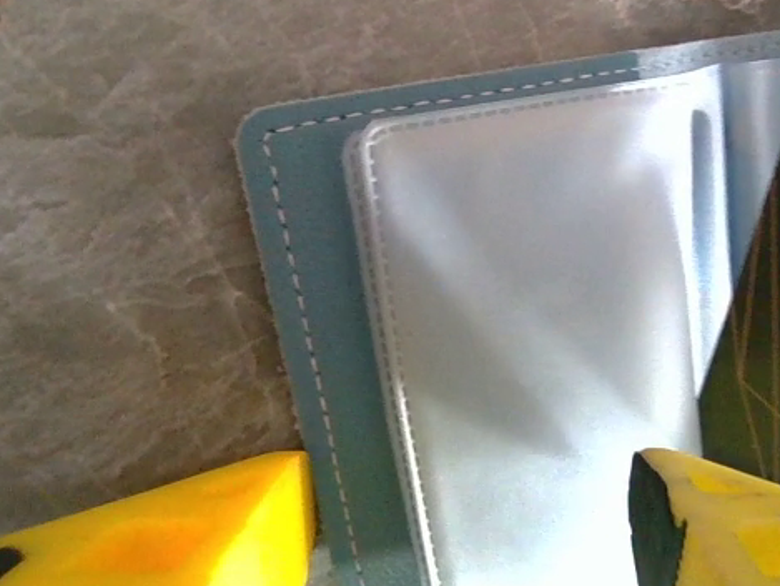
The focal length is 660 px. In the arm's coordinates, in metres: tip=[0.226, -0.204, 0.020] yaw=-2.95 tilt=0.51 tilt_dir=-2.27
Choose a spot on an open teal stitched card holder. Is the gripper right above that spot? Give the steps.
Open teal stitched card holder: pixel (281, 275)
Where the gripper would land: (467, 479)
Gap right in the image ≈ -0.024 m
Gap up in the image ≈ 0.031 m
Image right, in the arm's axes = (cos(yaw), sin(yaw)) = (cos(-2.95), sin(-2.95)) = (-0.982, -0.190)
Image up, in the arm's axes = (-sin(yaw), cos(yaw)) = (0.190, -0.982)
Move = gap right · image right + gap up · image up = -0.024 · (-0.982, -0.190) + 0.031 · (0.190, -0.982) = (0.029, -0.026) m
New position = tip + move = (0.226, -0.204) + (0.029, -0.026) = (0.255, -0.230) m
Distance to move = √(0.029² + (-0.026)²) = 0.039 m
Lined up (within 0.02 m)? 0.039 ≥ 0.02, so no
